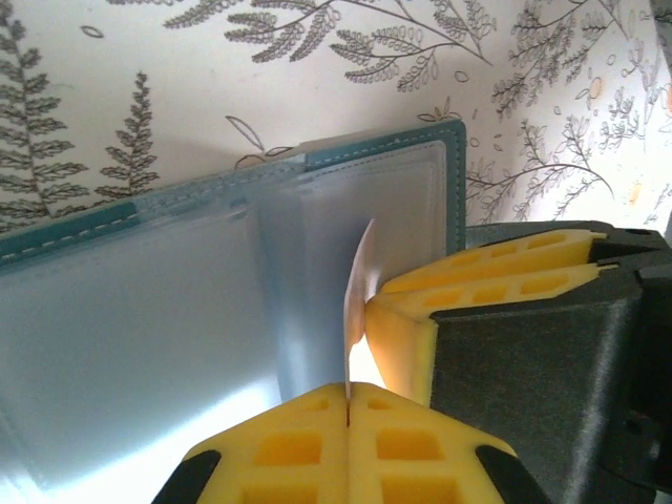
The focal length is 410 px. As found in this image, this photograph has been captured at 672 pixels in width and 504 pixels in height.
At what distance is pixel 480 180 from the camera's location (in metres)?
0.15

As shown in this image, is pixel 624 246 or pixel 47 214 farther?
pixel 624 246

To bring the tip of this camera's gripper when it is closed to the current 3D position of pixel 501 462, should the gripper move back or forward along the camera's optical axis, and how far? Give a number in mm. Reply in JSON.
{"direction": "back", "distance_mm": 35}

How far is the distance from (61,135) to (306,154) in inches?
2.09

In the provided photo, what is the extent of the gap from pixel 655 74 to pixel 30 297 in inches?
10.59

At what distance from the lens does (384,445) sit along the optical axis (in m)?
0.07

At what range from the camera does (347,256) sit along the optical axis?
124 millimetres

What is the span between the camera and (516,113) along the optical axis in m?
0.15

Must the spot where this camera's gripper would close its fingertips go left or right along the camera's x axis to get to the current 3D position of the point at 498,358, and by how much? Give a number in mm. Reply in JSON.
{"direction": "right", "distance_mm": 31}

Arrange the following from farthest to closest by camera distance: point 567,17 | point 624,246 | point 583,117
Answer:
point 583,117
point 567,17
point 624,246

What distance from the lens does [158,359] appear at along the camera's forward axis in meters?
0.10

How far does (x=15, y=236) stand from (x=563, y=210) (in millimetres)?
207

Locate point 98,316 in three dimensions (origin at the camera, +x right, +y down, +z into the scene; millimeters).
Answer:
(-52, 14, 88)

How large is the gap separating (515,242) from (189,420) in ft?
0.35

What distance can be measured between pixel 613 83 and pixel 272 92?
16.9 cm

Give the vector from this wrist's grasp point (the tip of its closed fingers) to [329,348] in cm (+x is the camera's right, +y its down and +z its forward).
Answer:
(-0.5, -0.4, 3.6)

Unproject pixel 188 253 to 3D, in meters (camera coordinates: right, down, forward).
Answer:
(-0.035, 0.000, 0.096)

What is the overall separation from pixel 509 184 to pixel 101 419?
15.6 cm

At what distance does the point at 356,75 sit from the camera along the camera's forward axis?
0.355 ft

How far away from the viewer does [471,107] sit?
137 millimetres

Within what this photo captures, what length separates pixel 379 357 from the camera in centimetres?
11.6

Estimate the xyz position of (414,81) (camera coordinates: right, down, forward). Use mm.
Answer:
(22, -50, 120)

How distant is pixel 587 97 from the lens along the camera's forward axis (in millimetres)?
175

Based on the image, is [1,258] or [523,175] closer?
[1,258]

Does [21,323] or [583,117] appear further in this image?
[583,117]

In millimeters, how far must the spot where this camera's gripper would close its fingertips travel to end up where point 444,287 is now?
39

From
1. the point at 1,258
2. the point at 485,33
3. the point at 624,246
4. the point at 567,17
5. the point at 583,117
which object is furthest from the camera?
the point at 583,117
